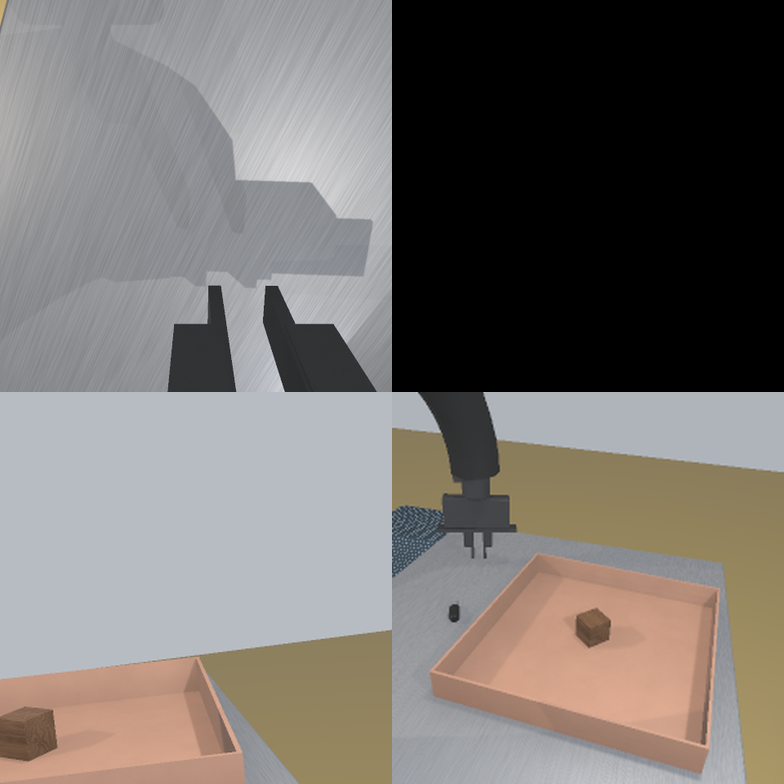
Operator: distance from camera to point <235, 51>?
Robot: 116 millimeters, roughly.
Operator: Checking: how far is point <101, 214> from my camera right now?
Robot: Around 135 millimeters.
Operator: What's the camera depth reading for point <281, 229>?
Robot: It's roughly 133 millimeters from the lens.
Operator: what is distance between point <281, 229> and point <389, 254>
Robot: About 46 millimeters apart.
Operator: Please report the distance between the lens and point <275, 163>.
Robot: Somewhere near 126 millimeters.
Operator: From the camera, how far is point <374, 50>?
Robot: I'd estimate 114 millimeters.
